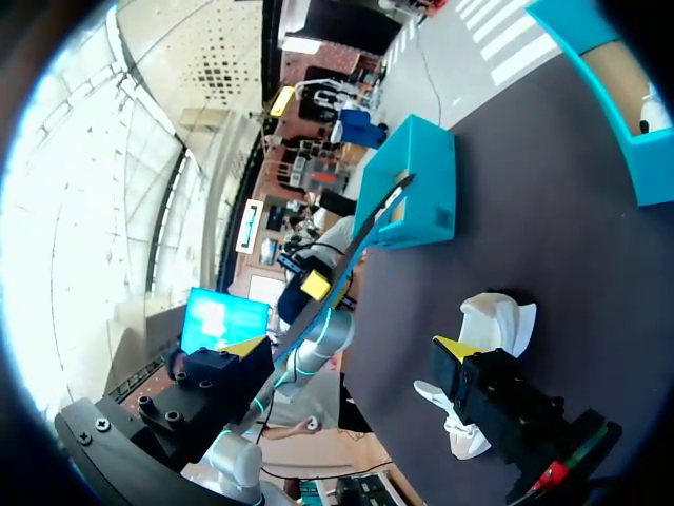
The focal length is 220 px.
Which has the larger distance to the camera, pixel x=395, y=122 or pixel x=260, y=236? pixel x=260, y=236
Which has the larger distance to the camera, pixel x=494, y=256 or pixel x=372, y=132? pixel x=372, y=132
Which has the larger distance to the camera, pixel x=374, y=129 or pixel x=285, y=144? pixel x=285, y=144
